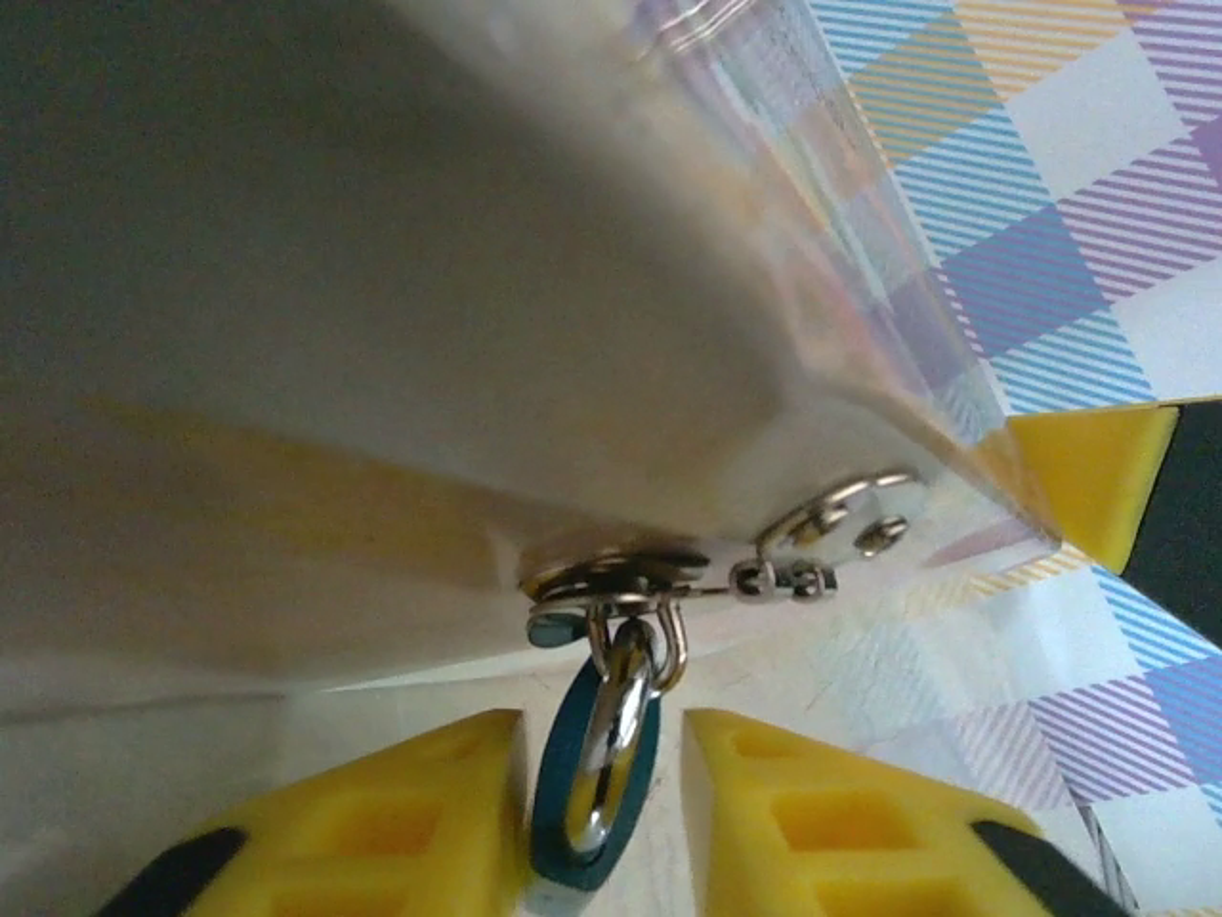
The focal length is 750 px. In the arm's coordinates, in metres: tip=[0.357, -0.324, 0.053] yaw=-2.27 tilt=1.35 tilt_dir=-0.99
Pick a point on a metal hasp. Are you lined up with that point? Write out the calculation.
Metal hasp: at (611, 570)
Spot straight below the gripper: (423, 802)
Gap right in the image ≈ -0.018 m (as if seen from straight overhead; perspective puts the point's pixel right of the landing spot)
Gap up in the image ≈ 0.009 m
Image right, in the arm's axes = (cos(yaw), sin(yaw)) = (cos(-2.27), sin(-2.27)) = (-0.644, -0.765)
Image up, in the arm's axes = (-sin(yaw), cos(yaw)) = (0.765, -0.644)
Move = gap right · image right + gap up · image up = -0.018 · (-0.644, -0.765) + 0.009 · (0.765, -0.644) = (0.018, 0.008) m
Goal = tip + move = (0.357, -0.324) + (0.018, 0.008) = (0.375, -0.316) m
Length of the move = √(0.018² + 0.008²) = 0.01970 m
Lined up (within 0.02 m)? 0.01970 < 0.02, so yes
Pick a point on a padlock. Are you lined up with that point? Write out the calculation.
Padlock: at (554, 812)
Spot straight below the gripper: (423, 802)
Gap right in the image ≈ -0.012 m (as if seen from straight overhead; perspective puts the point's pixel right of the landing spot)
Gap up in the image ≈ -0.012 m
Image right, in the arm's axes = (cos(yaw), sin(yaw)) = (cos(-2.27), sin(-2.27)) = (-0.644, -0.765)
Image up, in the arm's axes = (-sin(yaw), cos(yaw)) = (0.765, -0.644)
Move = gap right · image right + gap up · image up = -0.012 · (-0.644, -0.765) + (-0.012) · (0.765, -0.644) = (-0.001, 0.017) m
Goal = tip + move = (0.357, -0.324) + (-0.001, 0.017) = (0.356, -0.307) m
Length of the move = √((-0.001)² + 0.017²) = 0.017 m
Lined up (within 0.02 m)? 0.017 < 0.02, so yes
